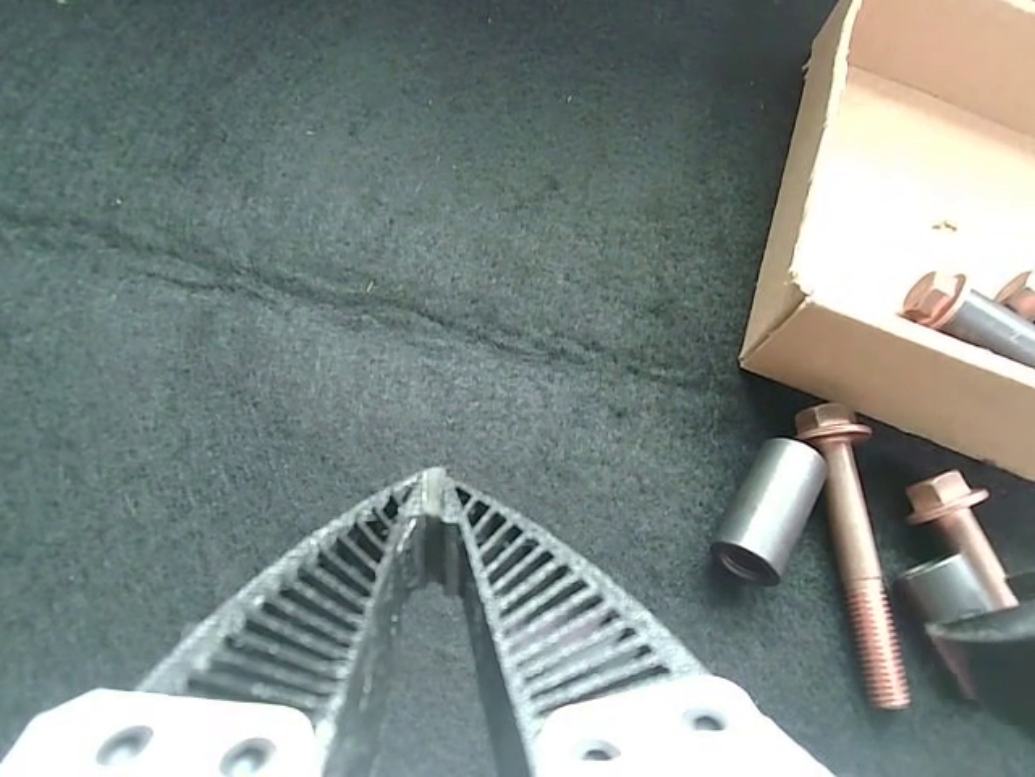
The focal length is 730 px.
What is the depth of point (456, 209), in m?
0.233
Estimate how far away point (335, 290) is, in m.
0.214
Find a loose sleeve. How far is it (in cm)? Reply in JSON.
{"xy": [775, 507], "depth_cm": 18.0}
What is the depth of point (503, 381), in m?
0.206
